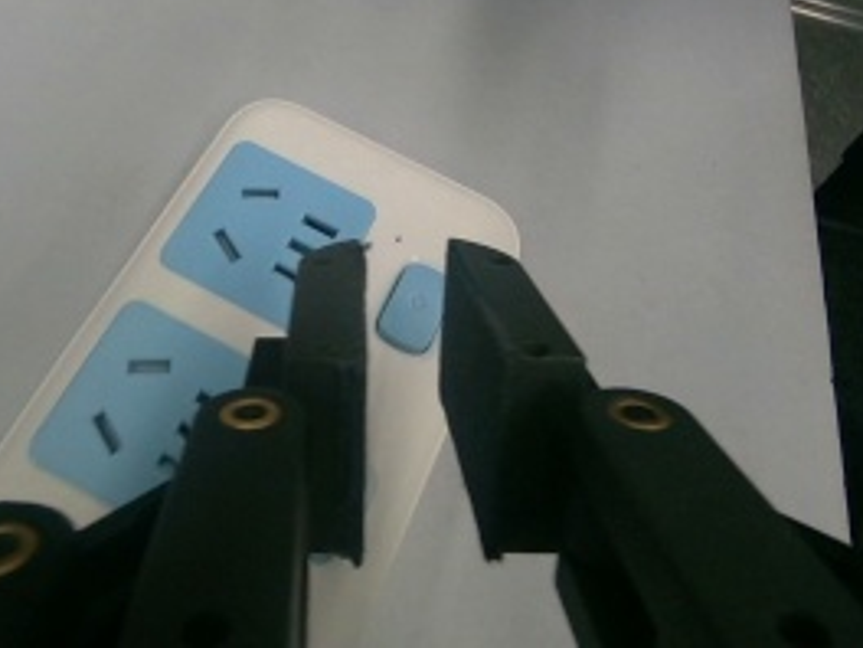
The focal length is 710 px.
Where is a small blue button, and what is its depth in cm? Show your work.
Location: (410, 309)
Edge pixels: (398, 348), (431, 266)
Apparent size = sqrt((431 - 398)^2 + (348 - 266)^2) = 88 px
Real size ≈ 1.9 cm
Depth = focal length * real size / apparent size = 710 * 1.9 / 88 = 15.3 cm
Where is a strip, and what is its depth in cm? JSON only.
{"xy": [138, 355], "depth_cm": 13.1}
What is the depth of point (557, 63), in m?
0.211
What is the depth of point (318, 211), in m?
0.147
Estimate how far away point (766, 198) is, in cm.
20.0
